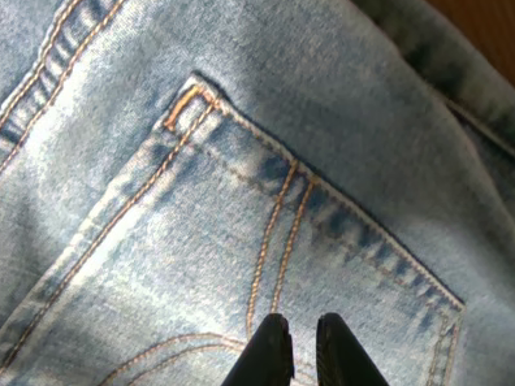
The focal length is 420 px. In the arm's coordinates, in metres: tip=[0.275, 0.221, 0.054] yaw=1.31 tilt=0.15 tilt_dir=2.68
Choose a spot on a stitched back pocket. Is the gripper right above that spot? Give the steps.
Stitched back pocket: pixel (220, 239)
Spot straight below the gripper: (298, 271)
Error right in the image ≈ -0.022 m
Error up in the image ≈ 0.011 m
Image right, in the arm's axes = (cos(yaw), sin(yaw)) = (cos(1.31), sin(1.31)) = (0.258, 0.966)
Image up, in the arm's axes = (-sin(yaw), cos(yaw)) = (-0.966, 0.258)
Move = error right × image right + error up × image up = -0.022 × (0.258, 0.966) + 0.011 × (-0.966, 0.258) = (-0.016, -0.018) m
Goal = tip + move = (0.275, 0.221) + (-0.016, -0.018) = (0.259, 0.203) m
Length of the move = √((-0.016)² + (-0.018)²) = 0.024 m
Lined up (within 0.02 m)? 0.024 ≥ 0.02, so no
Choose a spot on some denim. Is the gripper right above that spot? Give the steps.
Denim: pixel (212, 142)
Spot straight below the gripper: (298, 271)
Error right in the image ≈ -0.021 m
Error up in the image ≈ 0.040 m
Image right, in the arm's axes = (cos(yaw), sin(yaw)) = (cos(1.31), sin(1.31)) = (0.258, 0.966)
Image up, in the arm's axes = (-sin(yaw), cos(yaw)) = (-0.966, 0.258)
Move = error right × image right + error up × image up = -0.021 × (0.258, 0.966) + 0.040 × (-0.966, 0.258) = (-0.044, -0.010) m
Goal = tip + move = (0.275, 0.221) + (-0.044, -0.010) = (0.231, 0.211) m
Length of the move = √((-0.044)² + (-0.010)²) = 0.045 m
Lined up (within 0.02 m)? 0.045 ≥ 0.02, so no
